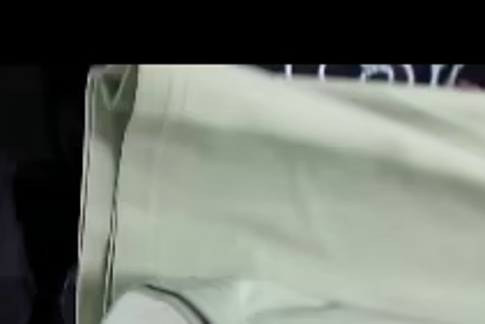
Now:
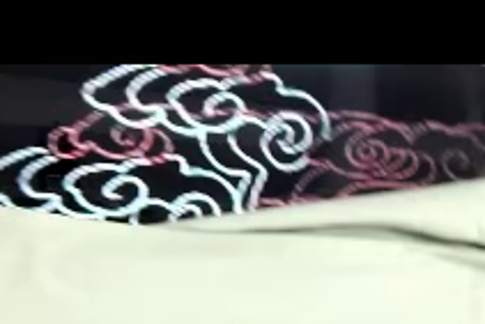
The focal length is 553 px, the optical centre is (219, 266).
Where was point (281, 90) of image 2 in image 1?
out of view
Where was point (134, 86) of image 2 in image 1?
out of view
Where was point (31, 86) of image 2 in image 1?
out of view
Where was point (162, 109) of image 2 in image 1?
out of view
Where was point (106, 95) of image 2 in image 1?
out of view
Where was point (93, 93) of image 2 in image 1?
out of view
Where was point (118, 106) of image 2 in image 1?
out of view
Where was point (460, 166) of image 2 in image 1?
out of view
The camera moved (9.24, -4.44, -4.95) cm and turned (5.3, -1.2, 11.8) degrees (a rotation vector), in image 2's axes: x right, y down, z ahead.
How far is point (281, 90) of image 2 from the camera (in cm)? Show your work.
Same point in image 1: out of view, so can't triangulate
Depth by eye ≈ 32.2 cm
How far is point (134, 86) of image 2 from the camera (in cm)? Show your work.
Same point in image 1: out of view, so can't triangulate
Depth by eye ≈ 29.6 cm
